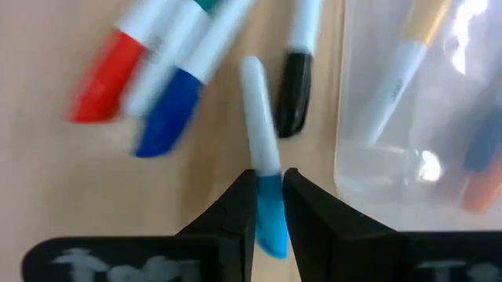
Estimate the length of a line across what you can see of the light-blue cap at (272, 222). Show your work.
Actual size ≈ 3.5 cm
Opposite edges: (272, 175), (272, 256)
Apparent size = 256 - 175 = 81 px
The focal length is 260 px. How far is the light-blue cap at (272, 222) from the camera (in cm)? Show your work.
Depth = focal length * actual size / apparent size = 260 * 3.5 / 81 = 11.2 cm
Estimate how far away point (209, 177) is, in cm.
11.3
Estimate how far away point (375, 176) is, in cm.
13.4
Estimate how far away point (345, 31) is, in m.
0.125
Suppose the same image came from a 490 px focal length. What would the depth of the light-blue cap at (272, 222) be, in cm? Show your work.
Depth = focal length * actual size / apparent size = 490 * 3.5 / 81 = 21.2 cm
